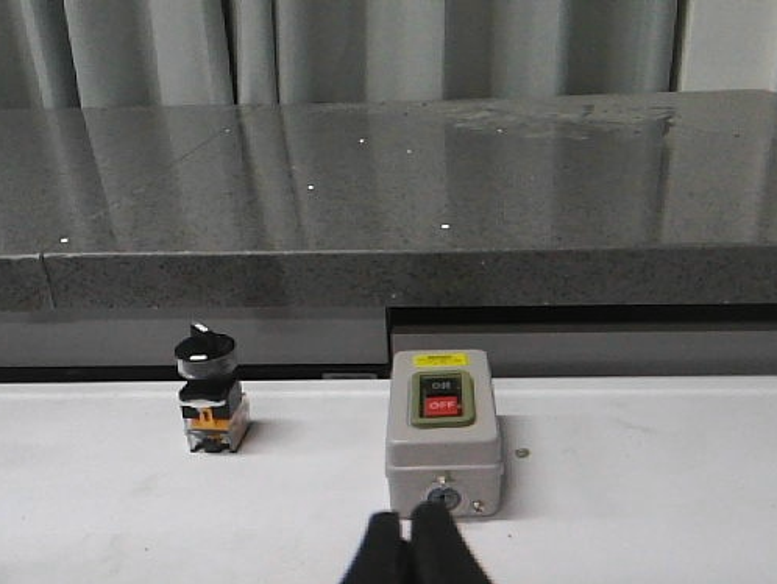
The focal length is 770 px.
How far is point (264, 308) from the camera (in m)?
0.510
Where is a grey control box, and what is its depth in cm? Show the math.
Position in the image: (443, 430)
Edges: (387, 433), (500, 433)
Apparent size = 500 - 387 = 113 px
True size ≈ 5.6 cm
Depth = focal length × true size / apparent size = 770 × 5.6 / 113 = 38.2 cm
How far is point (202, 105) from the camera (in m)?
1.054
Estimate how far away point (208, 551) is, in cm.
38.3
